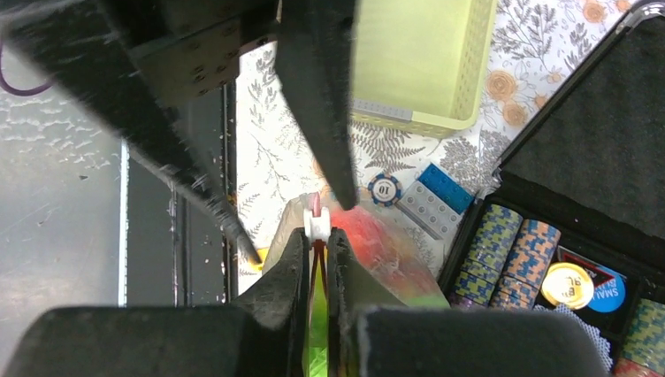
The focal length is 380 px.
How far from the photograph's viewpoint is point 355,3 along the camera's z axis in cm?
12.0

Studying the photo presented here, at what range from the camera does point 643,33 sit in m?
0.280

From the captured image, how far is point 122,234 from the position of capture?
1.503 ft

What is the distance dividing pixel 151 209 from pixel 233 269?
0.126 meters

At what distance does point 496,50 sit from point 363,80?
0.176 metres

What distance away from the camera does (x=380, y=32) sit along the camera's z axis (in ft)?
1.630

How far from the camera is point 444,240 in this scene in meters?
0.456

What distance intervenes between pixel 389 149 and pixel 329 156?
0.332 metres

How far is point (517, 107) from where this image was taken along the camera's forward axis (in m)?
0.481

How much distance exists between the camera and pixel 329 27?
0.120 metres

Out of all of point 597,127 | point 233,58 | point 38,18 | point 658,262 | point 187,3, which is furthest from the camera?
point 658,262

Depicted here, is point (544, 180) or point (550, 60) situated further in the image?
point (550, 60)

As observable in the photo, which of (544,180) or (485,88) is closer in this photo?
(544,180)

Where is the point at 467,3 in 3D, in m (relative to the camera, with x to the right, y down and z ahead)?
(0.176, -0.241, 0.502)

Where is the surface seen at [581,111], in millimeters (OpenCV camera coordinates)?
(221, -69, 344)

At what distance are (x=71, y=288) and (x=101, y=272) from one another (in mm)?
41

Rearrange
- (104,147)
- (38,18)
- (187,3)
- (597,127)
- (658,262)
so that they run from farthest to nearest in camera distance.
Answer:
(104,147), (658,262), (597,127), (187,3), (38,18)

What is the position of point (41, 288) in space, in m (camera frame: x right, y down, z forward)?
(-0.355, 0.121, 0.450)

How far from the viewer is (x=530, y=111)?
0.480m

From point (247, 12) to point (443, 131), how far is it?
34.9 cm

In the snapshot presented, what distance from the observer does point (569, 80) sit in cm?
33.5

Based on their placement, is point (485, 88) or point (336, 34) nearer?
point (336, 34)

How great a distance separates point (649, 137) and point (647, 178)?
5.1 centimetres
